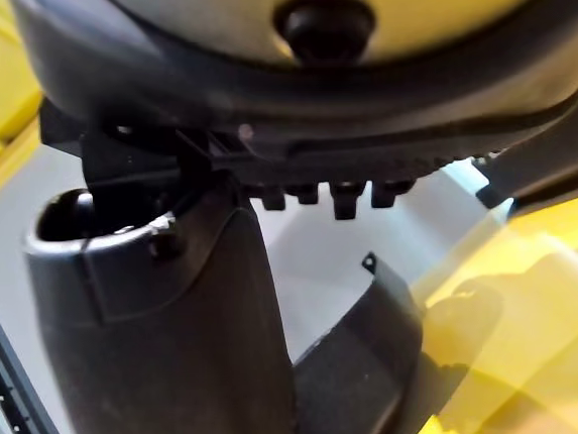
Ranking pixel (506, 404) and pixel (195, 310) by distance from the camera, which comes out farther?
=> pixel (506, 404)
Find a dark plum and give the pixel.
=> no dark plum in view
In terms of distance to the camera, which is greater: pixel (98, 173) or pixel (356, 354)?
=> pixel (356, 354)
